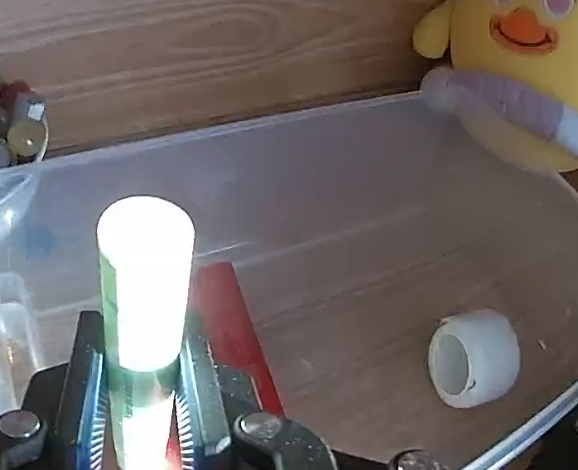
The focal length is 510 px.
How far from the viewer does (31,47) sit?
237 mm

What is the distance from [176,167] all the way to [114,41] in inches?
4.56

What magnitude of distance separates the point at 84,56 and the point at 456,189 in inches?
8.98

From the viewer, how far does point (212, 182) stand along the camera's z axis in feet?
0.712

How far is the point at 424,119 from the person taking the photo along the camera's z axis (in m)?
0.263

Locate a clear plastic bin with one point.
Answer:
[574, 208]

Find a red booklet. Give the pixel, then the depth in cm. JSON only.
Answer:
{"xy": [239, 327], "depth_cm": 21.1}

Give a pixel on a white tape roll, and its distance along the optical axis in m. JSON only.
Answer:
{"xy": [473, 358], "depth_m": 0.192}

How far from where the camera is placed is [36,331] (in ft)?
0.653

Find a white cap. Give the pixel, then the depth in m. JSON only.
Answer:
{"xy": [146, 294], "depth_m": 0.086}

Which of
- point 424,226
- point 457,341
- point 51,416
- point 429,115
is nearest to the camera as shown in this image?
point 51,416

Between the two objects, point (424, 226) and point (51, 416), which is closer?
point (51, 416)

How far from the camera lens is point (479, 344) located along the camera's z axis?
195mm

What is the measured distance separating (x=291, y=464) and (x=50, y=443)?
39 mm

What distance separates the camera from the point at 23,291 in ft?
0.659

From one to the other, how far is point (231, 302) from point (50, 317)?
0.082 metres

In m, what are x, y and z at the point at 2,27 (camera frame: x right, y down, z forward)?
(-0.146, -0.111, 0.221)

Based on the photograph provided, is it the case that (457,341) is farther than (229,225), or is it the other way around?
(229,225)

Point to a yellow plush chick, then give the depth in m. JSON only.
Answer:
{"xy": [550, 29], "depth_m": 0.267}

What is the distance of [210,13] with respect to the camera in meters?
0.282

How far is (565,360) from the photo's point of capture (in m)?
0.239

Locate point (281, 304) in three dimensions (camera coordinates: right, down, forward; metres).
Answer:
(-0.003, 0.032, 0.238)
